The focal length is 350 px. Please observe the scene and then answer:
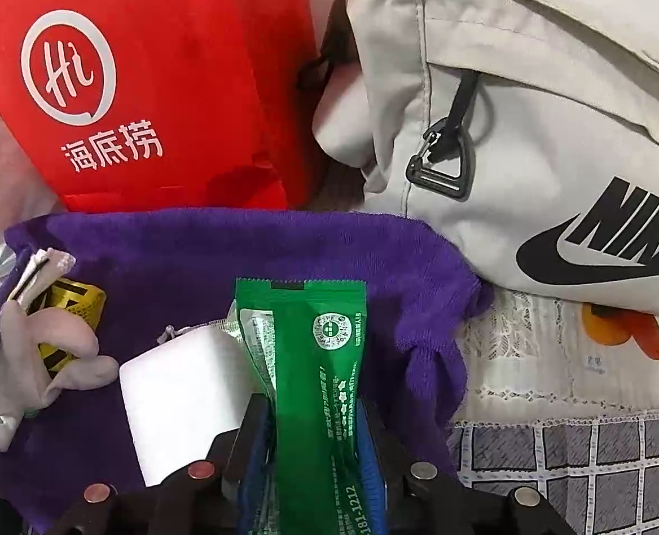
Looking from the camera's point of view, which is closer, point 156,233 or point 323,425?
point 323,425

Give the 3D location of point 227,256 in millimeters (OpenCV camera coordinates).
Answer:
(-64, -8, 213)

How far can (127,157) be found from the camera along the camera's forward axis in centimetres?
18.9

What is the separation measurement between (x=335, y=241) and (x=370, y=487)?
0.441 feet

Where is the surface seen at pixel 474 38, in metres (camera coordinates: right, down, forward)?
(0.062, -0.101, 0.116)

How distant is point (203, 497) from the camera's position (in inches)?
2.32

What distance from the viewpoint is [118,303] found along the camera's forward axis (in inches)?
8.22

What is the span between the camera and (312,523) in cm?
8.3

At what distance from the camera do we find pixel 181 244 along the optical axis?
0.711ft

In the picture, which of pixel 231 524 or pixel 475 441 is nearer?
pixel 231 524

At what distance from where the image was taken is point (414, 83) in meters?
0.149

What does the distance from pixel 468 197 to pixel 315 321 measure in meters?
0.095

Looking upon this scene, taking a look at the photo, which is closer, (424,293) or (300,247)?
(424,293)

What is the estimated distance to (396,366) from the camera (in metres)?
0.145

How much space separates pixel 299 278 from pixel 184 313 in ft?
0.242

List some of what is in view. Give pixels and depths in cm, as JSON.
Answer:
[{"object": "purple towel", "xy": [193, 260], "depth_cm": 21.8}, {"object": "white foam block", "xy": [181, 401], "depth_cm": 10.9}, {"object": "pale Nike bag", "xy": [559, 130], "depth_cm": 12.0}, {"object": "green sachet", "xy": [317, 361], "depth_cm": 11.6}]

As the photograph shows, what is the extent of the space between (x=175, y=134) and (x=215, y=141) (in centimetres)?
2.5

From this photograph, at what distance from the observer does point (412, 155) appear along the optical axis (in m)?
0.166
